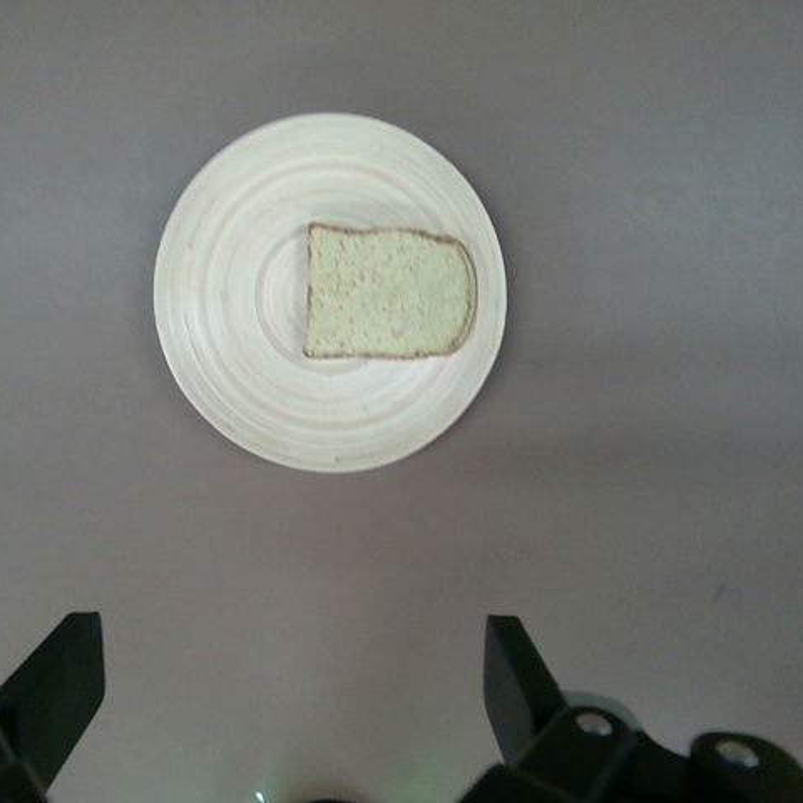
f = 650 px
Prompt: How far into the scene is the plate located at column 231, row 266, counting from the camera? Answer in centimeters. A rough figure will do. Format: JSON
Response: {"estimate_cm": 58}

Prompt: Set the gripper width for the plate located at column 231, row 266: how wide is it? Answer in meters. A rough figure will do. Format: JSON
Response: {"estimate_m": 0.30}

